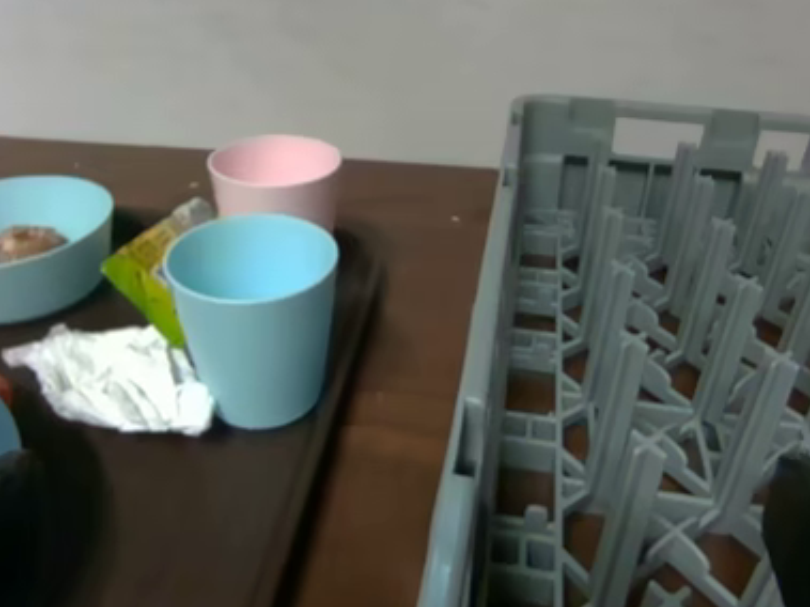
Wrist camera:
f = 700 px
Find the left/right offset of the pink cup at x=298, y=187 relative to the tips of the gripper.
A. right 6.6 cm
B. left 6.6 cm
B.

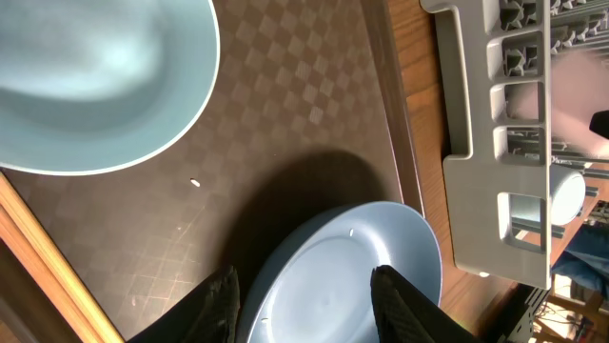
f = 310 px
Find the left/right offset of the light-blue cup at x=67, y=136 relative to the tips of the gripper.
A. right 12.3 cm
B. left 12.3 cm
B.

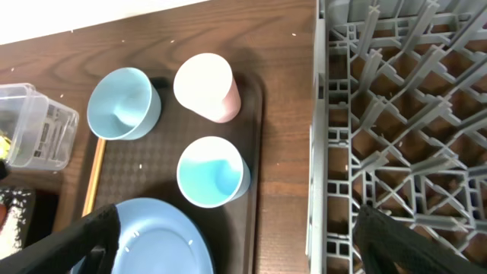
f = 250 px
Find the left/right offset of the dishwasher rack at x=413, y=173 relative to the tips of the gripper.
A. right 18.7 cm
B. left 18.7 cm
A.

